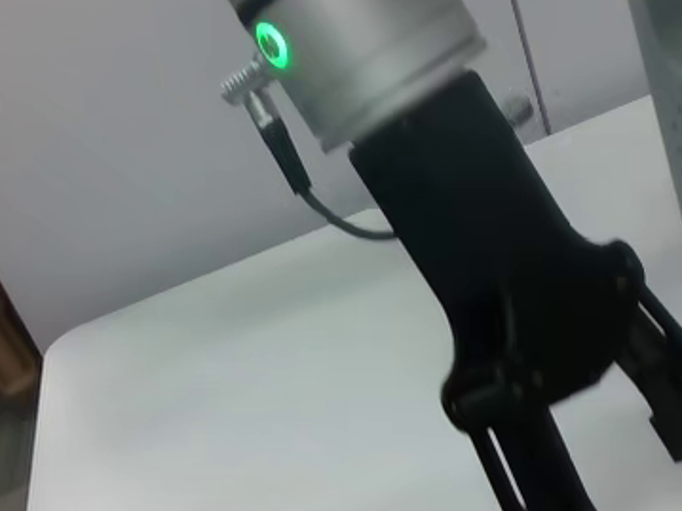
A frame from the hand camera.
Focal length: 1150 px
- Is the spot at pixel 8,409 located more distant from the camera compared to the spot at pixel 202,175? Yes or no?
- Yes.
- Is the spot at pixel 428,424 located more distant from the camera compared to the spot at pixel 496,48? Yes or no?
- No.
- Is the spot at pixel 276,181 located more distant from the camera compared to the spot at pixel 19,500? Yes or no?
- No.
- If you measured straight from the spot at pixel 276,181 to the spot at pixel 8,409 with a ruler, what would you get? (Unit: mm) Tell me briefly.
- 1843 mm
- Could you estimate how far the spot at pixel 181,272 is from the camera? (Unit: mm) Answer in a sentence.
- That's 806 mm.
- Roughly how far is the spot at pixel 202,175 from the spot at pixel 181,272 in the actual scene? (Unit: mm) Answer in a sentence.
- It's about 73 mm.
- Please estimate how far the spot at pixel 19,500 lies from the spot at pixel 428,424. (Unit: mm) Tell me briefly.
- Roughly 1746 mm.
